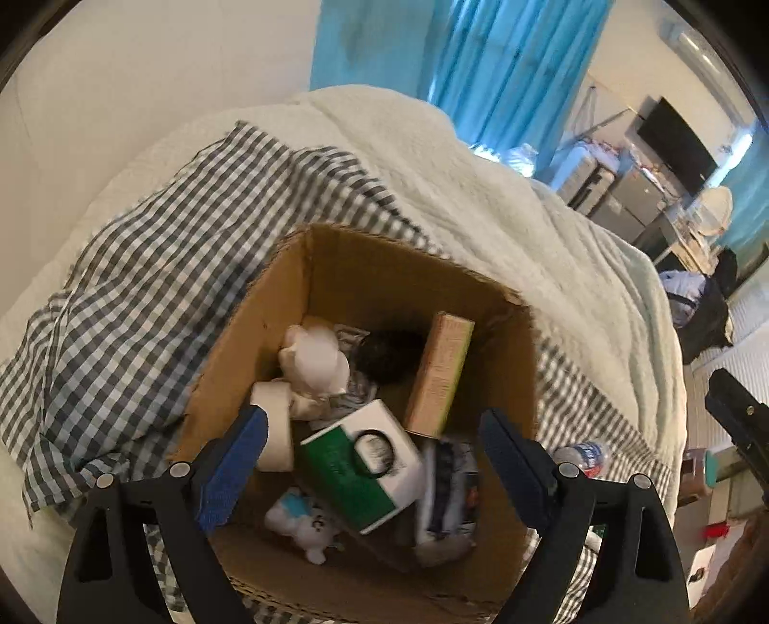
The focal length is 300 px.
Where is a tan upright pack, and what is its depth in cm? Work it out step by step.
Position in the image: (440, 375)
Opposite edges: (420, 435), (456, 315)
Size in pixels = √((456 − 420)² + (435 − 315)²) = 125 px
Physical size ≈ 10.3 cm
Depth = focal length × physical size ÷ size in pixels = 300 × 10.3 ÷ 125 = 24.7 cm
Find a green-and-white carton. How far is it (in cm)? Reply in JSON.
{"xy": [358, 473], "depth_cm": 19.9}
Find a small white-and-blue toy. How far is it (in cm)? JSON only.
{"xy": [303, 521], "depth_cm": 19.3}
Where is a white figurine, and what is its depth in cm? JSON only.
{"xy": [315, 358], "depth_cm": 24.1}
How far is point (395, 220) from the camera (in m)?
0.34
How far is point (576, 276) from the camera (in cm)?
49.0
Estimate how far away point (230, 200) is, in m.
0.29
